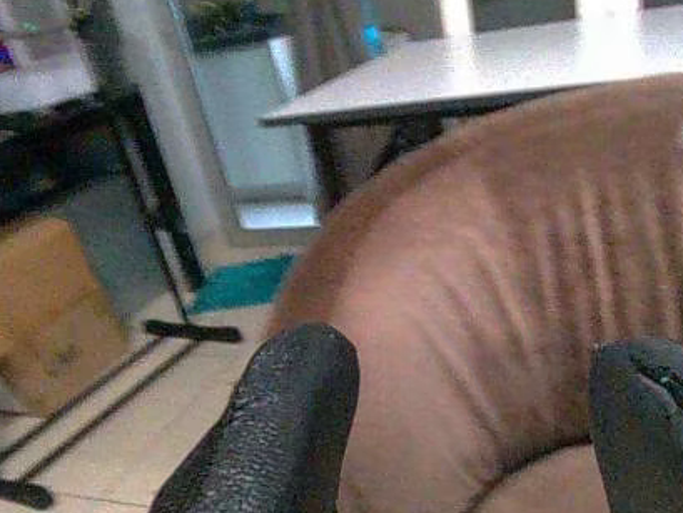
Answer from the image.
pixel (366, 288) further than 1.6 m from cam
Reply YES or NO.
NO

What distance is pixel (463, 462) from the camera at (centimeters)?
Roughly 68.7 cm from the viewpoint.

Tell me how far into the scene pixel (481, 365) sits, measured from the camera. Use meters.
Roughly 0.703 m.

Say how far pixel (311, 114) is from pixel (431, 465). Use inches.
They're about 23.6 in apart.

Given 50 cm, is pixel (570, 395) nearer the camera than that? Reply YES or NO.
NO

